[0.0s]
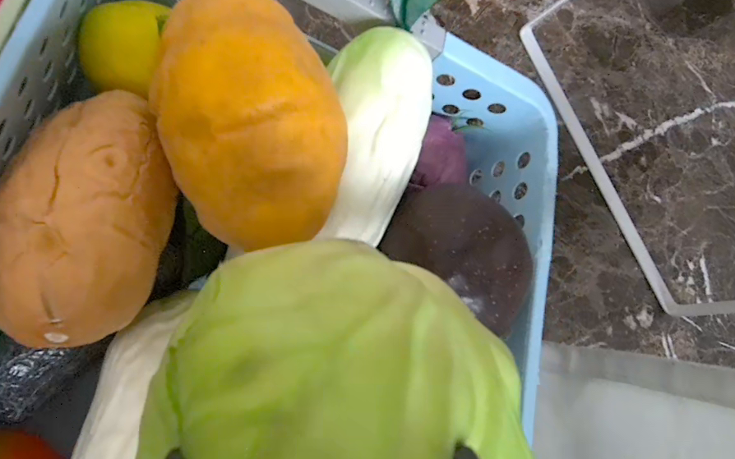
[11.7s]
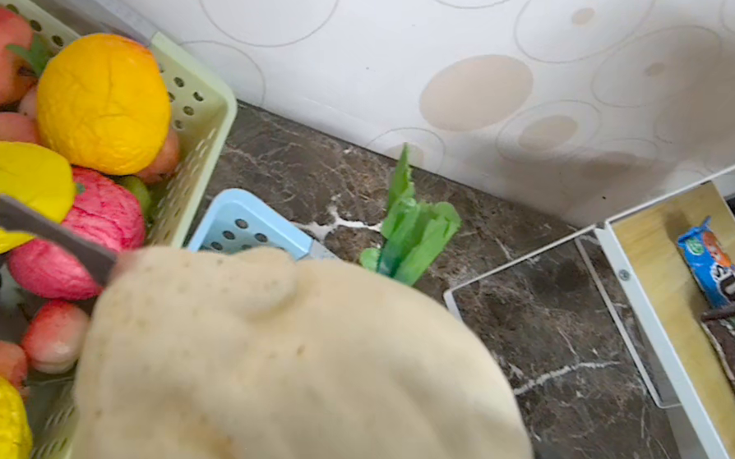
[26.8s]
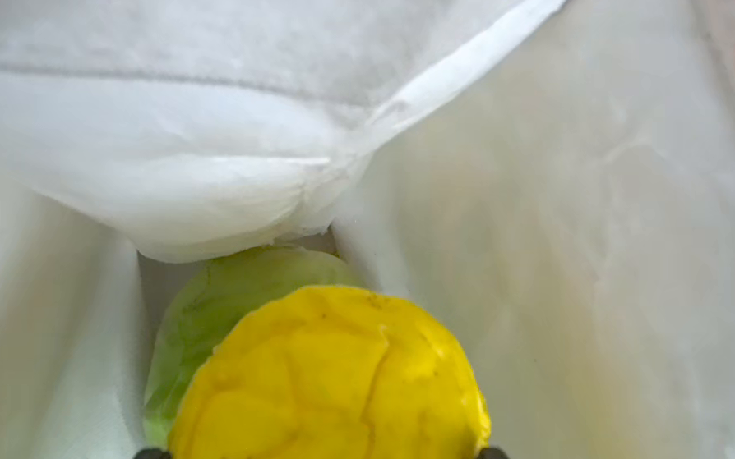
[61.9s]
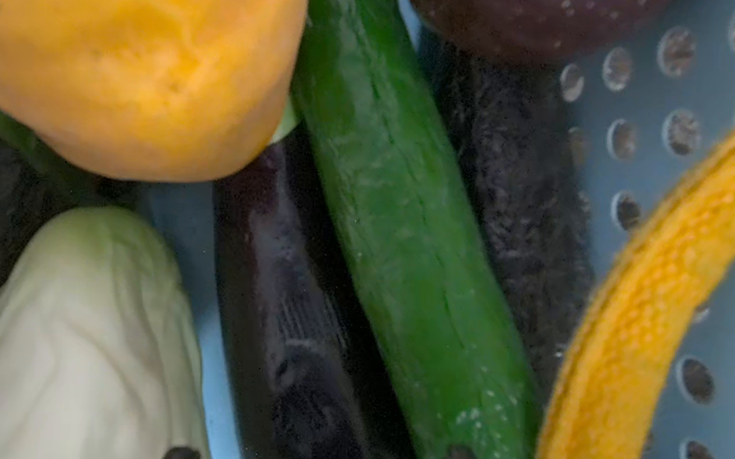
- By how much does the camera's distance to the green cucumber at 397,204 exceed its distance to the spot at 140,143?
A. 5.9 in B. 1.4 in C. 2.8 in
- B
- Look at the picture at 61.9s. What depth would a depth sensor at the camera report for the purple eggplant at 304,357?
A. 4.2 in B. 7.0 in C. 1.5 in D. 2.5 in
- A
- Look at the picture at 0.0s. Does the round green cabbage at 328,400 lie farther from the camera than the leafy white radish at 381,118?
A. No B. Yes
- A
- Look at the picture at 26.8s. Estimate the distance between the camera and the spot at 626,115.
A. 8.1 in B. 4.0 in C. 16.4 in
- B
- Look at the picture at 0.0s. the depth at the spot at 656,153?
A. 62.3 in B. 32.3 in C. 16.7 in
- C
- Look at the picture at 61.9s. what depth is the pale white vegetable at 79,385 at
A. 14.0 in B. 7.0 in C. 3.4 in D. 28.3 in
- C
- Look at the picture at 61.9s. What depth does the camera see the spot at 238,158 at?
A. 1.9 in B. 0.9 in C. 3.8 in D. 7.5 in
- C
